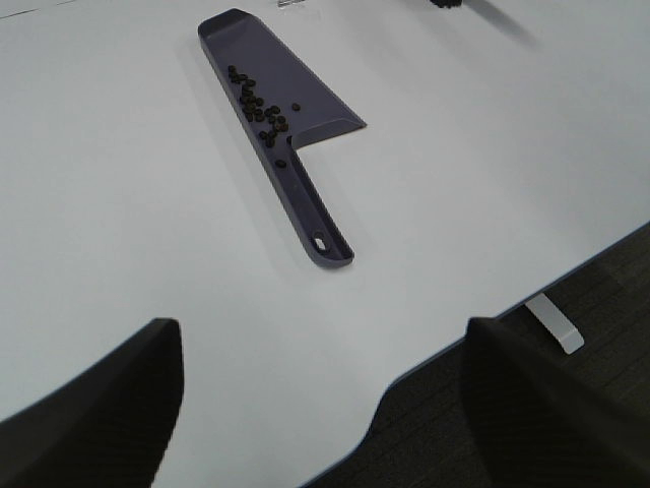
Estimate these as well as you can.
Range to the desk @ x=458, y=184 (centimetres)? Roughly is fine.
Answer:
47 centimetres
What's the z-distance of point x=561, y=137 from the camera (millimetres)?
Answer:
504 millimetres
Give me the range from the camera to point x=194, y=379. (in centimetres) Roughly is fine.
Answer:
36 centimetres
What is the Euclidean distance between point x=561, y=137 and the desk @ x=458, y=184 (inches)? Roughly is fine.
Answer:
5 inches
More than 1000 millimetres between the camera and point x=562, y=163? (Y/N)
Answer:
N
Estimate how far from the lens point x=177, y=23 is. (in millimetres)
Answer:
596 millimetres
